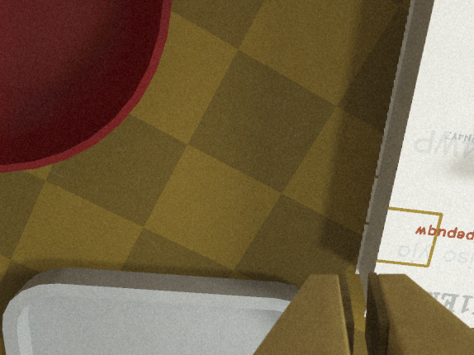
What is the forward (approach-axis) distance from the jaw tips to the spot at (255, 334)?
119 mm.
Is the bowl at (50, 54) beyond where the jaws end up after a 300 mm advance along their pointing direction?
No.
Horizontal alignment with the bowl requires moving which way, left or right?
Left.
Measure the sideways offset of the spot at (447, 243) from the jaws.
Right 51 mm.
